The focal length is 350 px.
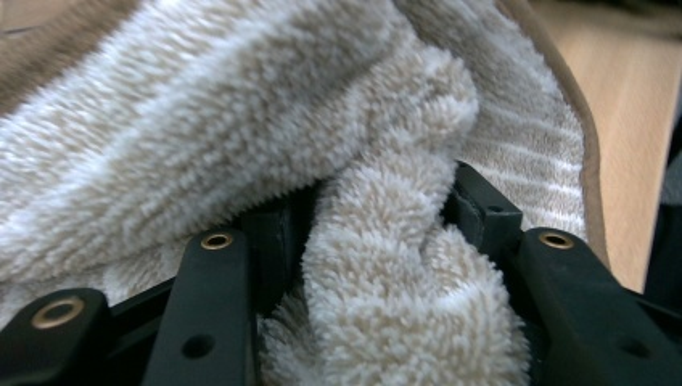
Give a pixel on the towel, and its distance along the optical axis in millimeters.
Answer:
[402, 266], 66 millimeters

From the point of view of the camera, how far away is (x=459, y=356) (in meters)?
0.06

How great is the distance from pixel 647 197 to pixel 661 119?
0.05 meters

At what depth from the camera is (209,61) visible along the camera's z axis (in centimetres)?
6.7

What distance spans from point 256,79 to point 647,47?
9.18 inches

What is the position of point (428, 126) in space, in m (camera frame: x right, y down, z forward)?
(0.020, -0.015, 0.079)

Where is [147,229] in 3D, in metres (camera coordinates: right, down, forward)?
(-0.043, 0.008, 0.078)

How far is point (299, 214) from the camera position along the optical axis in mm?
83

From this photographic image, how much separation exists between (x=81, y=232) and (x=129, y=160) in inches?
0.80

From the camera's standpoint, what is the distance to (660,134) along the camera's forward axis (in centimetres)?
16.0

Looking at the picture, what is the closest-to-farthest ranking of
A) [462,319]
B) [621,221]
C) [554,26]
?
[462,319]
[621,221]
[554,26]

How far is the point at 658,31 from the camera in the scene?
20.0 centimetres

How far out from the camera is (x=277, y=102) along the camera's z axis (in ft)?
0.23

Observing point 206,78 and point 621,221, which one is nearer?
point 206,78

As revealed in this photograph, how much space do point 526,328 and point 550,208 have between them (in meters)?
0.07

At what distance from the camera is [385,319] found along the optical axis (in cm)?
6.1

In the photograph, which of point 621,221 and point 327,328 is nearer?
point 327,328

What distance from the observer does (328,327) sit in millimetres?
61
